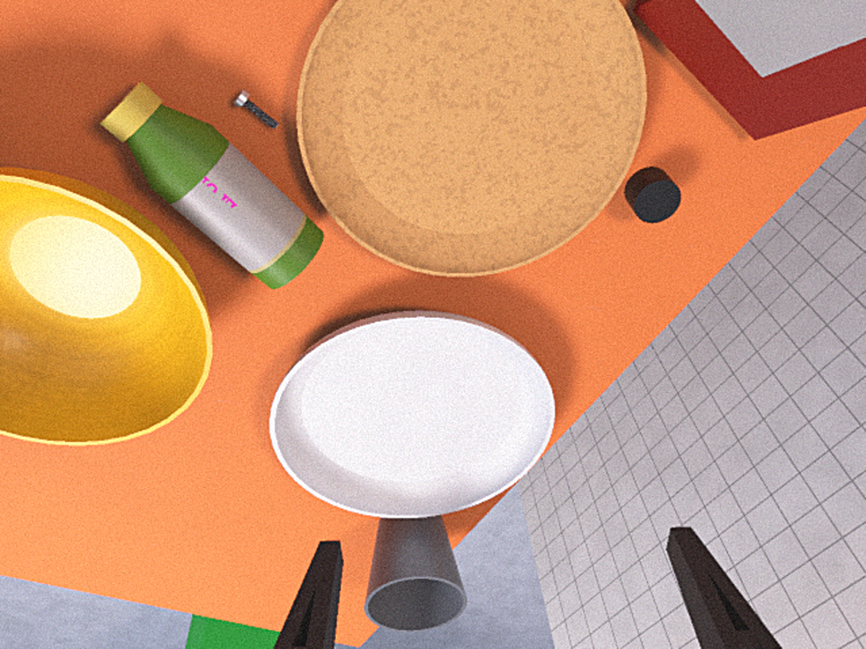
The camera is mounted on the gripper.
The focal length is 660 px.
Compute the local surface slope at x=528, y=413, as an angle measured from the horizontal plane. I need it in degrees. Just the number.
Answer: 30
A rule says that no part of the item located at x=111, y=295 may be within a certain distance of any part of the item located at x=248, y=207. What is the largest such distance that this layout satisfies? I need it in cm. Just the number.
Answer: 1.4
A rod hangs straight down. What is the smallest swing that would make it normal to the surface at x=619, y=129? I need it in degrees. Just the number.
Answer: 31
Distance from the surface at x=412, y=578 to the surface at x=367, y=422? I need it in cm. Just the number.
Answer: 12.8
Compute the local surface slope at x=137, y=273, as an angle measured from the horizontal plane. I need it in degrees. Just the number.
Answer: 4
